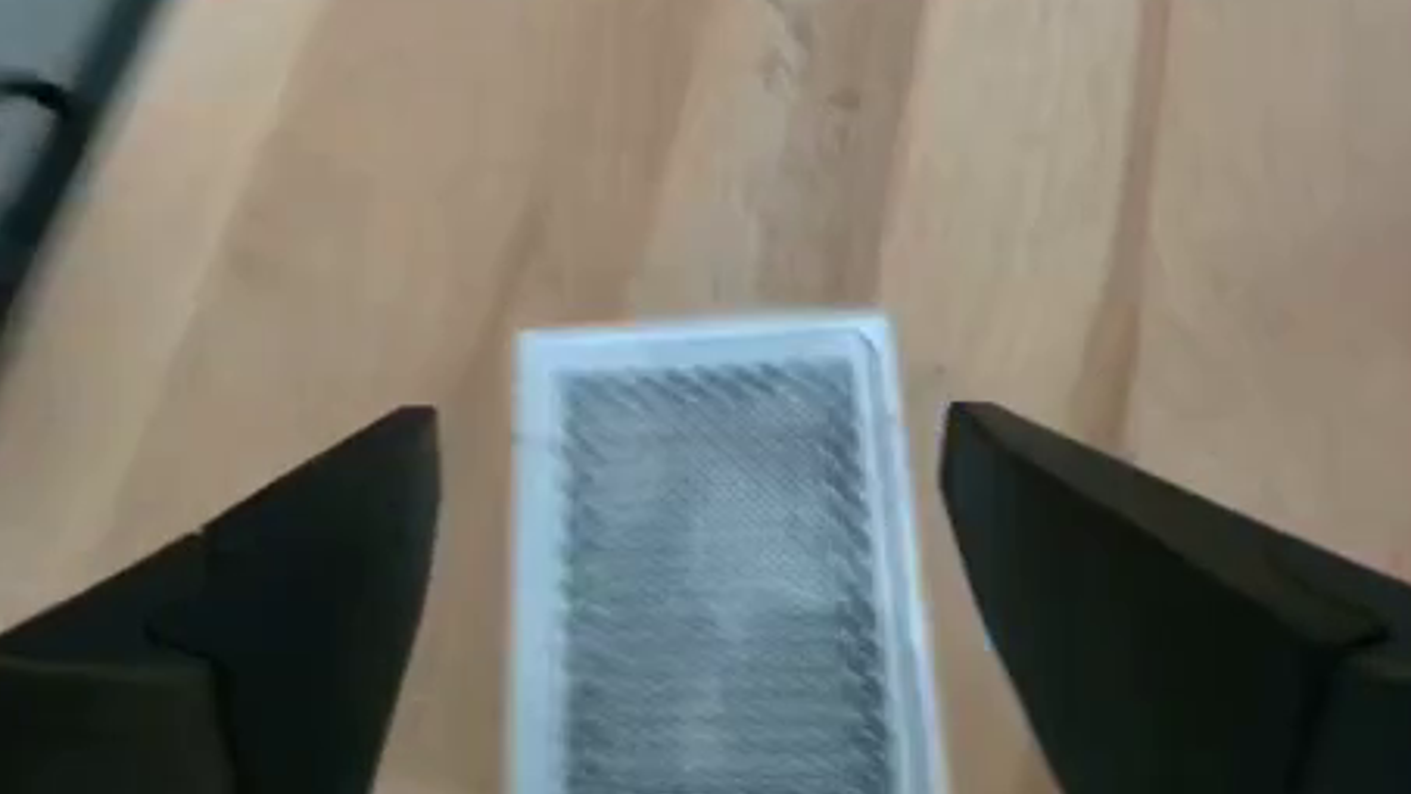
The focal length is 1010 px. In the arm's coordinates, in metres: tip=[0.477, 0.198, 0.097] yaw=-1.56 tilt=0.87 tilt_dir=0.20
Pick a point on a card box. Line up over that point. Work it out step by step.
Card box: at (730, 518)
Spot straight below the gripper: (738, 560)
Offset right in the picture ≈ -0.001 m
Offset up in the picture ≈ 0.006 m
Picture right, in the arm's axes = (cos(yaw), sin(yaw)) = (cos(-1.56), sin(-1.56)) = (0.011, -1.000)
Picture up, in the arm's axes = (-sin(yaw), cos(yaw)) = (1.000, 0.011)
Move = offset right × picture right + offset up × picture up = -0.001 × (0.011, -1.000) + 0.006 × (1.000, 0.011) = (0.006, 0.001) m
Target = tip + move = (0.477, 0.198) + (0.006, 0.001) = (0.483, 0.199) m
Length of the move = √(0.006² + 0.001²) = 0.006 m
Lined up to begin with (within 0.02 m)? 0.006 < 0.02, so yes
